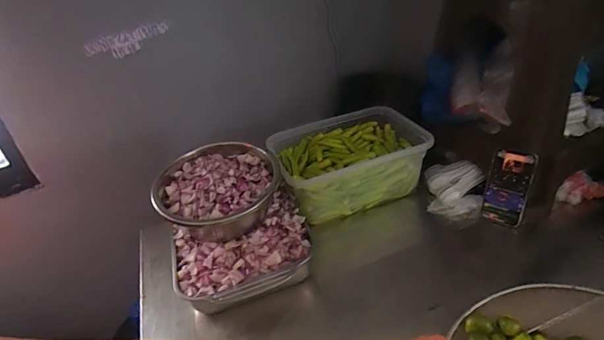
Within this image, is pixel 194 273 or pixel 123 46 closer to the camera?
pixel 194 273

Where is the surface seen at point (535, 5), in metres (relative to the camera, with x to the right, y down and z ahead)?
(0.442, -0.312, 0.715)

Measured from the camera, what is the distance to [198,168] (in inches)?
31.34

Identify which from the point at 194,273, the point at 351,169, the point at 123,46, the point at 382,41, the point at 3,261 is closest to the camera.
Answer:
the point at 194,273

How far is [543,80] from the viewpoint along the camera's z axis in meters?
0.733

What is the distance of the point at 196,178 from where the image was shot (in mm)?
770

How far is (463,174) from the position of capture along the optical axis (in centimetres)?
87.0

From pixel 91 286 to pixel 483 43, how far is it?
4.095ft

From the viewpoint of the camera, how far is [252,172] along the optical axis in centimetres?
78.3

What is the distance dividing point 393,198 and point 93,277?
0.917m

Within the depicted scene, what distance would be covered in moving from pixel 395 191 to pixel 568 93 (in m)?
0.390

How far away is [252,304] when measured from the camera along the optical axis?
730 mm

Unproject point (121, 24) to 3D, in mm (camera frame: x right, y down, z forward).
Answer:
(-370, -298, 774)

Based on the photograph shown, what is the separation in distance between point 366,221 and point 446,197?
0.191 m

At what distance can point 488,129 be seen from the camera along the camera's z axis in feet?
2.712

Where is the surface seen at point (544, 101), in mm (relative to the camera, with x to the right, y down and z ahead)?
(478, -134, 742)

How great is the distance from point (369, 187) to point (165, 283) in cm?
48.2

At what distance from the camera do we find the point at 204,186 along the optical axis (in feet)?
2.428

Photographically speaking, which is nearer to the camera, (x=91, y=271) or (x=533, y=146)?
(x=533, y=146)

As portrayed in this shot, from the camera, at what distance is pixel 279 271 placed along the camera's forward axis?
671 millimetres

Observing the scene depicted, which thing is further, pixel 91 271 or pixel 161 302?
pixel 91 271

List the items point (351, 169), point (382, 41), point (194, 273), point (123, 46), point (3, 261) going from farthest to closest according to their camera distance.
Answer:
point (382, 41)
point (3, 261)
point (123, 46)
point (351, 169)
point (194, 273)

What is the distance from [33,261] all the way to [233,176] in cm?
75.4
